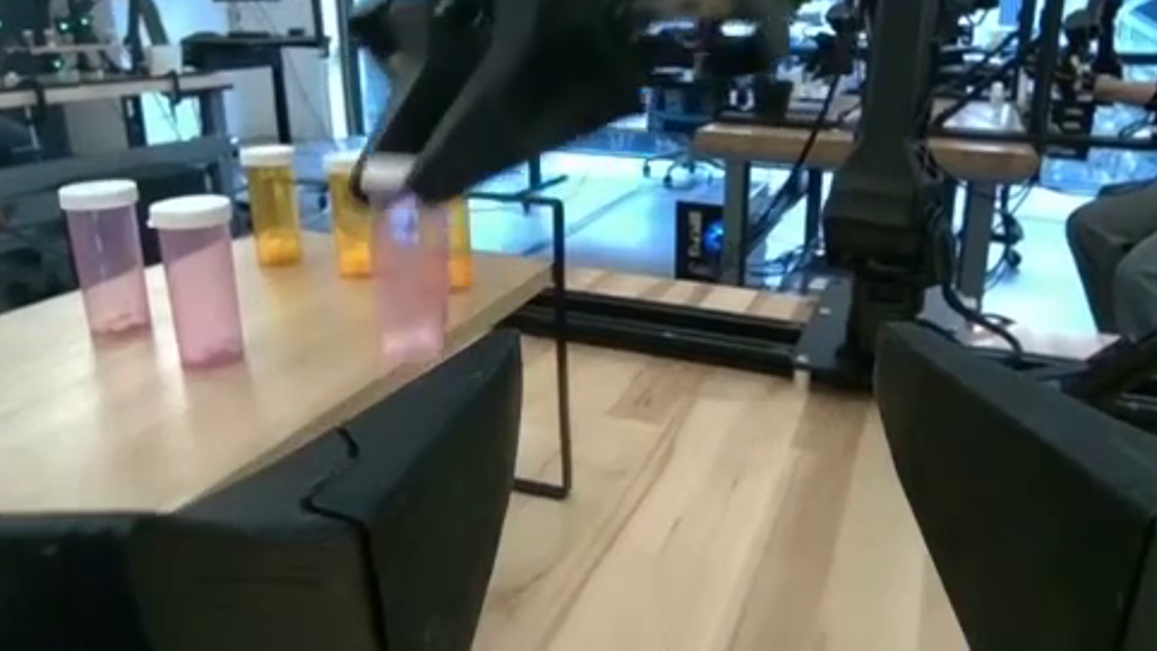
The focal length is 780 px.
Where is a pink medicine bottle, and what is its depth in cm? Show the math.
Location: (411, 253)
Edges: (376, 261), (447, 253)
Apparent span = sqrt((447 - 376)**2 + (261 - 253)**2) = 71 px
True span ~ 2.2 cm
Depth = focal length * true span / apparent span = 780 * 2.2 / 71 = 24.2 cm
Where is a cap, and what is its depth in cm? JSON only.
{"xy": [202, 210], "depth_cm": 27.8}
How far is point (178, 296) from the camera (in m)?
0.285
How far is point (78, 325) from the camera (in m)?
0.330
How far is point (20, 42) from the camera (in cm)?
307.1
